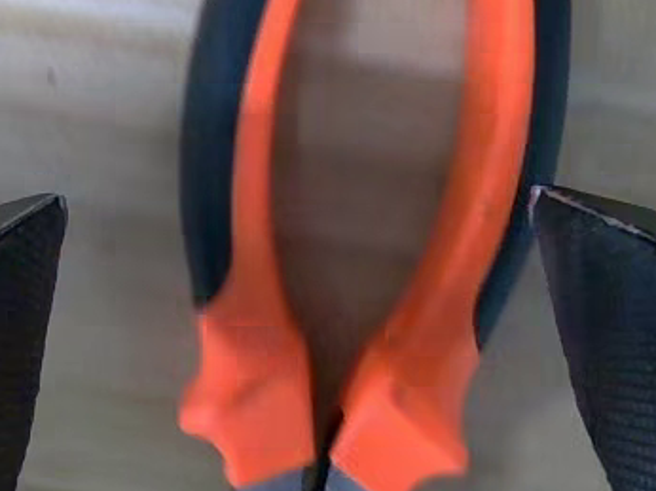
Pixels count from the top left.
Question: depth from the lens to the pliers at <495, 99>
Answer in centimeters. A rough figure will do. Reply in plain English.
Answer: Seen from the camera, the pliers at <495, 99> lies at a depth of 11cm.

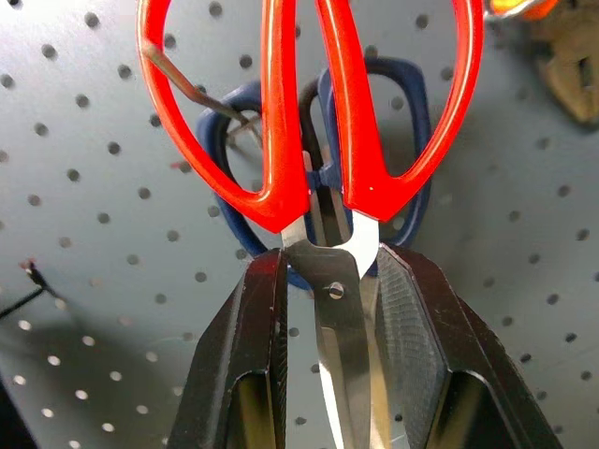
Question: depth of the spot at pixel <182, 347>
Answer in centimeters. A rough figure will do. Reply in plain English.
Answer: Seen from the camera, the spot at pixel <182, 347> lies at a depth of 21cm.

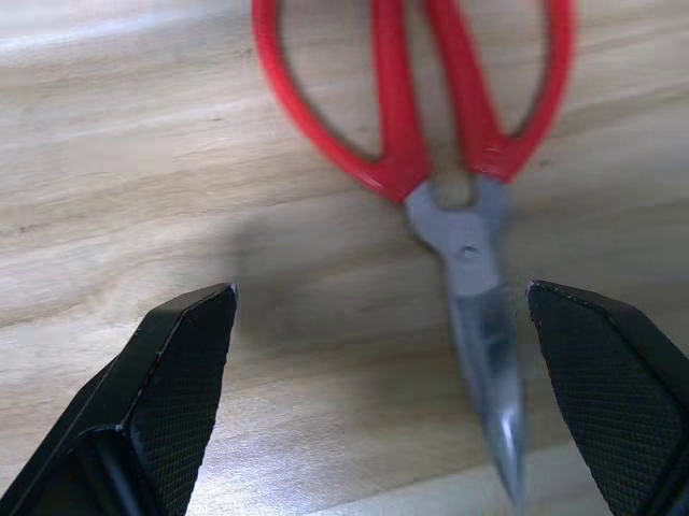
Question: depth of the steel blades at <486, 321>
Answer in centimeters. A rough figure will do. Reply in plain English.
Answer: Seen from the camera, the steel blades at <486, 321> lies at a depth of 11cm.

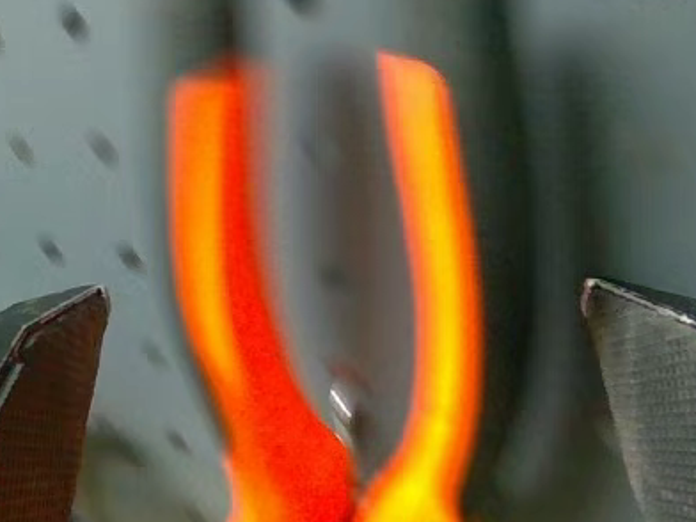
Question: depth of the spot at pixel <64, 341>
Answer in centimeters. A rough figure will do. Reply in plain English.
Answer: Seen from the camera, the spot at pixel <64, 341> lies at a depth of 8cm.

